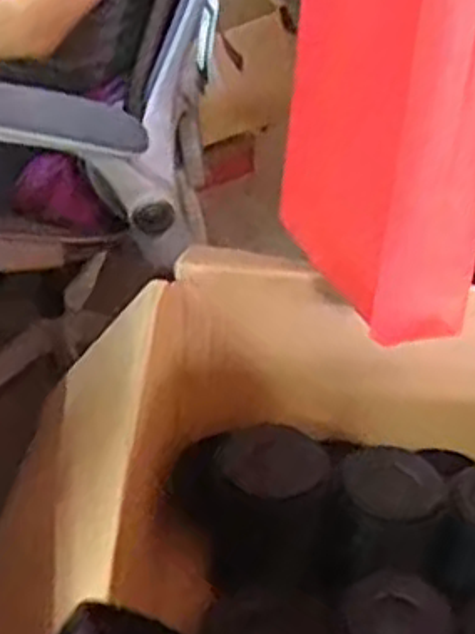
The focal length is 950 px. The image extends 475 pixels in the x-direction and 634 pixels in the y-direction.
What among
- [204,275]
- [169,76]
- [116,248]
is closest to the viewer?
[204,275]

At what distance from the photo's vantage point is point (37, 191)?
1444mm

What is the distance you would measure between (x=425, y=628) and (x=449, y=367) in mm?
299

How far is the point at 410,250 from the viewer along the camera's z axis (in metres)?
0.909

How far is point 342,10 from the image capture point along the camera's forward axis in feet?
2.890

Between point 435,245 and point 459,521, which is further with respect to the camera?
point 459,521

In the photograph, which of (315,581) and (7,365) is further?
(7,365)

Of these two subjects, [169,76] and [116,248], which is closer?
[169,76]

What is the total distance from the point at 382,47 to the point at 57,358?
1.153 m

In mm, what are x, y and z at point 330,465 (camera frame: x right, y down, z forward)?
(101, 162, 1024)

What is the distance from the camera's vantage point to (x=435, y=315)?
933 mm

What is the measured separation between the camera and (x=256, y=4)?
6.951 ft

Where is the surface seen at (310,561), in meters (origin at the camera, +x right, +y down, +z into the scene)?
(0.079, 0.264, 1.013)

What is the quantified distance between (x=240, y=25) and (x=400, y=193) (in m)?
1.418

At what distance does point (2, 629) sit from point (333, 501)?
361 mm

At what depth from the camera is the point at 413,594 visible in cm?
99.6

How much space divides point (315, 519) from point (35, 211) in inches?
27.73

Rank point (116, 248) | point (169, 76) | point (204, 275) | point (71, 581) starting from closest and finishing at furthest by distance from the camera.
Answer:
point (71, 581), point (204, 275), point (169, 76), point (116, 248)

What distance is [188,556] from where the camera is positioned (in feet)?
3.360

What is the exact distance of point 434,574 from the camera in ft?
3.273

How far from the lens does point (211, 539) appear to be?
1.024m

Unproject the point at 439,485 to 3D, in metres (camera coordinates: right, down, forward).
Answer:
(0.226, 0.190, 1.049)

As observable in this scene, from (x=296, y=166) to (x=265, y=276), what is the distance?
123mm
